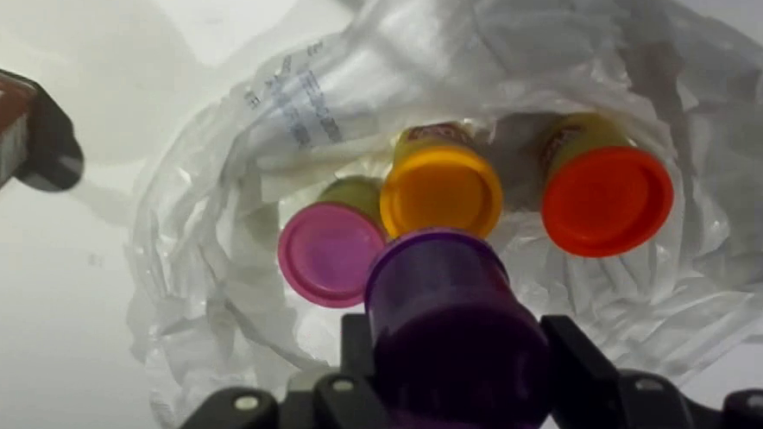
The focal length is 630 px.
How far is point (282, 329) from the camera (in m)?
0.37
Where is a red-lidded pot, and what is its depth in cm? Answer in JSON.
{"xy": [608, 204], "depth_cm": 26.1}
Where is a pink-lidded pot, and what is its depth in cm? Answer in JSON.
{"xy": [333, 259], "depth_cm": 28.5}
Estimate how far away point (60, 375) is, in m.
0.44
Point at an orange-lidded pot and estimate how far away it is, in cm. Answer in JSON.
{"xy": [441, 191], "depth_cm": 26.3}
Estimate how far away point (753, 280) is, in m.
0.29
